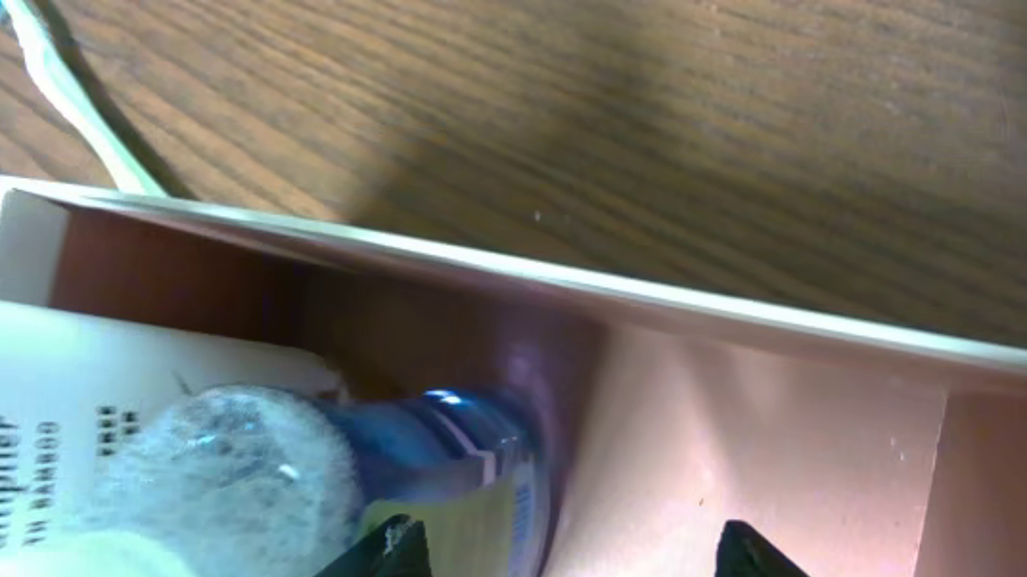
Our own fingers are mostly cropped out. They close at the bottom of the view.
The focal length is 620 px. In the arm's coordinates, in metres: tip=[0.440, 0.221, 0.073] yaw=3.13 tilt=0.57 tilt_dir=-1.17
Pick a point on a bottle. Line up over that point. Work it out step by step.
Bottle: pixel (259, 476)
Going straight down, the gripper lands at: (634, 494)
Gap right in the image ≈ -0.044 m
Gap up in the image ≈ 0.014 m
Image right, in the arm's axes = (cos(yaw), sin(yaw)) = (cos(3.13), sin(3.13)) = (-1.000, 0.012)
Image up, in the arm's axes = (-sin(yaw), cos(yaw)) = (-0.012, -1.000)
Move = gap right × image right + gap up × image up = -0.044 × (-1.000, 0.012) + 0.014 × (-0.012, -1.000) = (0.044, -0.015) m
New position = tip + move = (0.440, 0.221) + (0.044, -0.015) = (0.484, 0.206) m
Length of the move = √(0.044² + (-0.015)²) = 0.046 m
Lined up before the move (within 0.02 m)? 0.046 ≥ 0.02, so no
